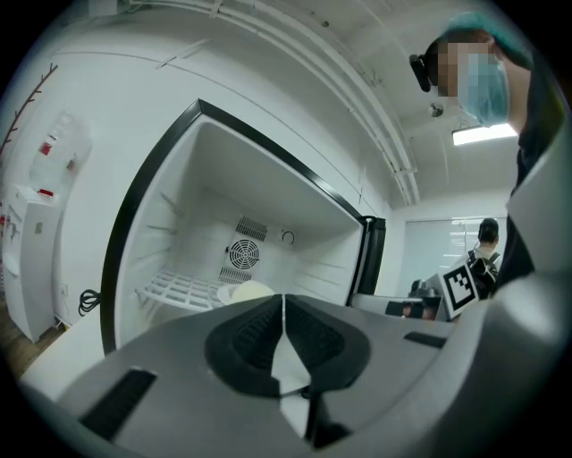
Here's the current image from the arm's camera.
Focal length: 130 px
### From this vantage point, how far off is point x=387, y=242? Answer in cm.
204.8 cm

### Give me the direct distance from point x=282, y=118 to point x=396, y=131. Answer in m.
1.378 m

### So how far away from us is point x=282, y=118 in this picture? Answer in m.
0.991 m

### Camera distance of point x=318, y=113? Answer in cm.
126.4 cm

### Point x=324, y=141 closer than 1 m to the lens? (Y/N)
N

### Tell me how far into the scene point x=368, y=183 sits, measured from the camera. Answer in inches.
69.3 in

